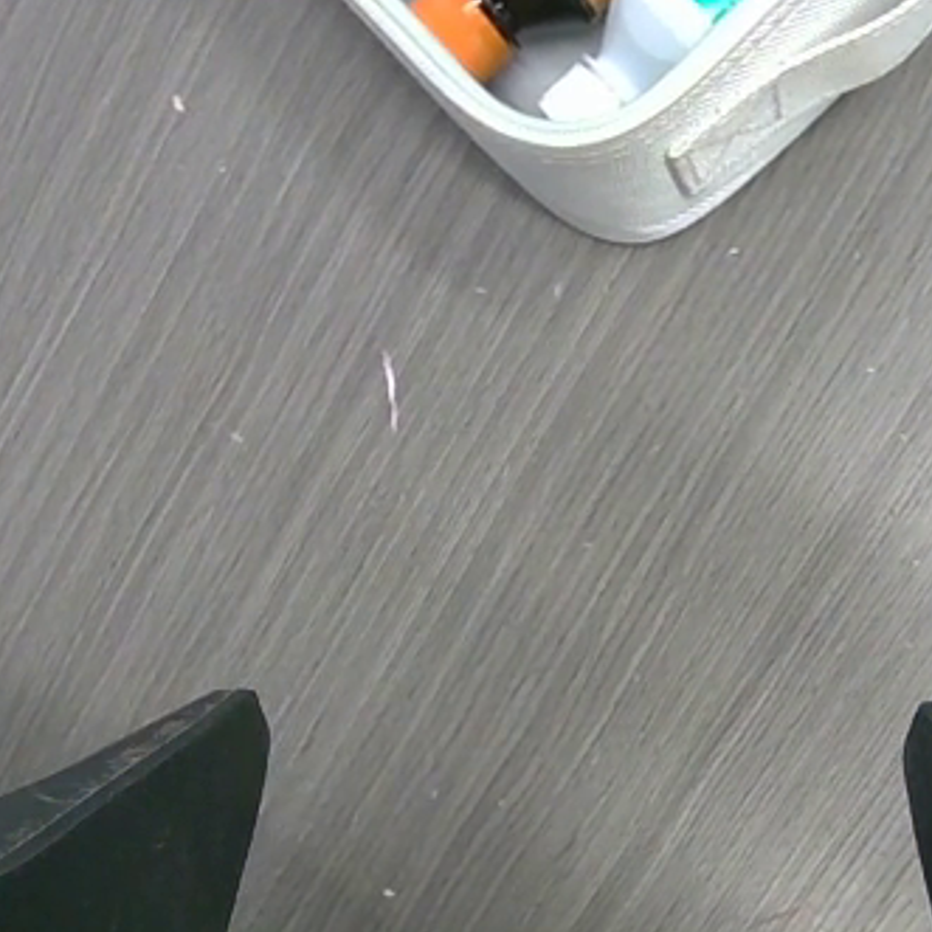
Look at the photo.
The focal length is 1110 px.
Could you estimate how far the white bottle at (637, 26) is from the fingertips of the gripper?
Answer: 207mm.
